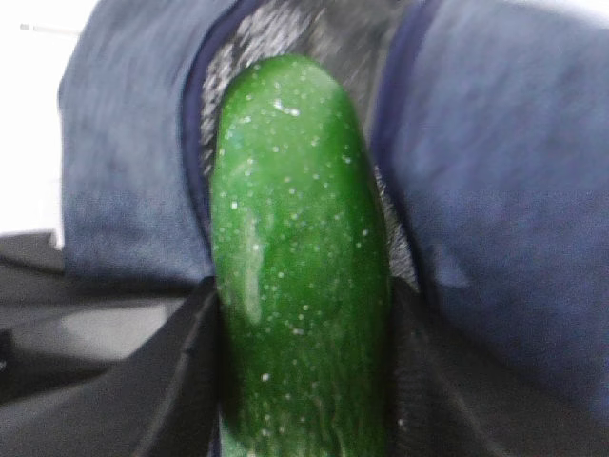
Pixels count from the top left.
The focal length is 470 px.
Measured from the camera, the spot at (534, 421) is 62 millimeters away.
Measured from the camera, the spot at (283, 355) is 87 millimeters away.
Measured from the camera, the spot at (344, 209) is 91 millimeters away.
